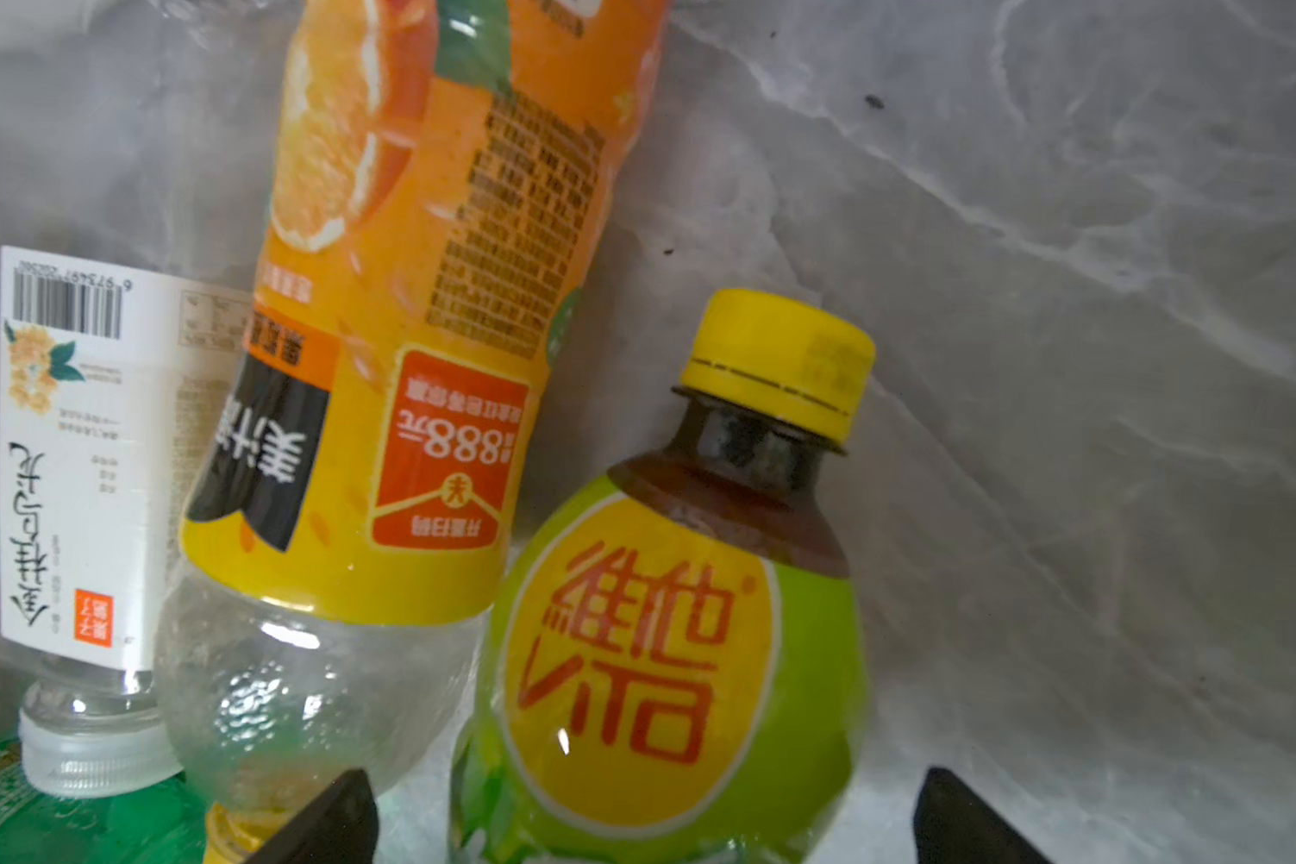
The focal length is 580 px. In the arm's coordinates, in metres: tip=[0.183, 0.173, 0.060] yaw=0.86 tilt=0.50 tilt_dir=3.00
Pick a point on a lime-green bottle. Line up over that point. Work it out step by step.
Lime-green bottle: at (665, 674)
Spot straight below the gripper: (633, 803)
Offset right in the image ≈ 0.008 m
Offset up in the image ≈ 0.026 m
Image right, in the arm's axes = (cos(yaw), sin(yaw)) = (cos(0.86), sin(0.86)) = (0.652, 0.758)
Image up, in the arm's axes = (-sin(yaw), cos(yaw)) = (-0.758, 0.652)
Move = offset right × image right + offset up × image up = 0.008 × (0.652, 0.758) + 0.026 × (-0.758, 0.652) = (-0.014, 0.023) m
Goal = tip + move = (0.183, 0.173) + (-0.014, 0.023) = (0.169, 0.196) m
Distance to move = √((-0.014)² + 0.023²) = 0.027 m
Already lined up (within 0.02 m)? 0.027 ≥ 0.02, so no
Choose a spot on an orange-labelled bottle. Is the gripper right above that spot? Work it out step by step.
Orange-labelled bottle: at (422, 316)
Spot straight below the gripper: (633, 803)
Offset right in the image ≈ -0.034 m
Offset up in the image ≈ 0.075 m
Image right, in the arm's axes = (cos(yaw), sin(yaw)) = (cos(0.86), sin(0.86)) = (0.652, 0.758)
Image up, in the arm's axes = (-sin(yaw), cos(yaw)) = (-0.758, 0.652)
Move = offset right × image right + offset up × image up = -0.034 × (0.652, 0.758) + 0.075 × (-0.758, 0.652) = (-0.079, 0.023) m
Goal = tip + move = (0.183, 0.173) + (-0.079, 0.023) = (0.104, 0.196) m
Distance to move = √((-0.079)² + 0.023²) = 0.082 m
Lined up (within 0.02 m)? 0.082 ≥ 0.02, so no
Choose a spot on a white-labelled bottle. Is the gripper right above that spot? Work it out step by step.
White-labelled bottle: at (81, 459)
Spot straight below the gripper: (633, 803)
Offset right in the image ≈ -0.119 m
Offset up in the image ≈ 0.053 m
Image right, in the arm's axes = (cos(yaw), sin(yaw)) = (cos(0.86), sin(0.86)) = (0.652, 0.758)
Image up, in the arm's axes = (-sin(yaw), cos(yaw)) = (-0.758, 0.652)
Move = offset right × image right + offset up × image up = -0.119 × (0.652, 0.758) + 0.053 × (-0.758, 0.652) = (-0.118, -0.056) m
Goal = tip + move = (0.183, 0.173) + (-0.118, -0.056) = (0.065, 0.117) m
Distance to move = √((-0.118)² + (-0.056)²) = 0.131 m
Lined up (within 0.02 m)? 0.131 ≥ 0.02, so no
